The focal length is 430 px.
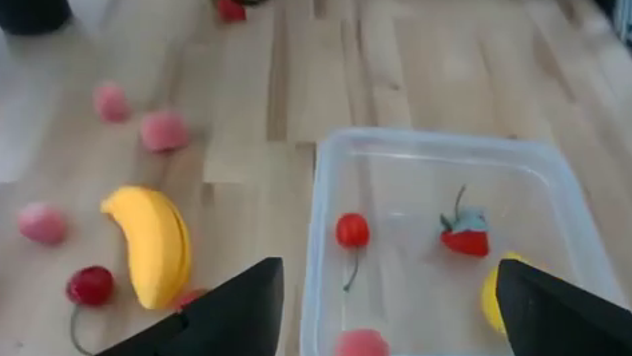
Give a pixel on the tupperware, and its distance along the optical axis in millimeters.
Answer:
(429, 169), 357 millimeters

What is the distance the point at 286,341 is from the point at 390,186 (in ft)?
0.48

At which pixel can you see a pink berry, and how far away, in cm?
(360,355), 24.2 cm

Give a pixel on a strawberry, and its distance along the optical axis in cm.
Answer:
[464,238], 29.6 cm

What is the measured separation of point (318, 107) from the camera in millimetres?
398

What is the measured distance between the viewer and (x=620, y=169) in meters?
0.36

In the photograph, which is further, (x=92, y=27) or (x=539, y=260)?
(x=92, y=27)

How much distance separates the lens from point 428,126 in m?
0.39

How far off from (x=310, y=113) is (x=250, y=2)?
17.9 centimetres

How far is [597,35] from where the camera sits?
0.49 meters

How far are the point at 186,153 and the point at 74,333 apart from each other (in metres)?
0.15

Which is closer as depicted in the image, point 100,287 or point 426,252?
point 100,287

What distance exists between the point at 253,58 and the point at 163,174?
0.516ft

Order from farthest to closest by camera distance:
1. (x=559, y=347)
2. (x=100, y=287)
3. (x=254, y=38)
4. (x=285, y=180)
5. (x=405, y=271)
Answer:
(x=254, y=38), (x=285, y=180), (x=405, y=271), (x=100, y=287), (x=559, y=347)

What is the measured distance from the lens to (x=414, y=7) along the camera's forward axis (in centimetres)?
50.7

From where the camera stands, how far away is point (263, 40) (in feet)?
1.49

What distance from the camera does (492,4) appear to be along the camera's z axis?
1.705 ft

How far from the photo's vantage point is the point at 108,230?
314 mm

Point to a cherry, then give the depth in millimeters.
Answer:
(349, 232), 292 millimeters

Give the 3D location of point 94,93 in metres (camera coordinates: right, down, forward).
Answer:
(-0.193, -0.074, 0.400)

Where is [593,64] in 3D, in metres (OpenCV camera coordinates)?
(0.306, -0.125, 0.457)
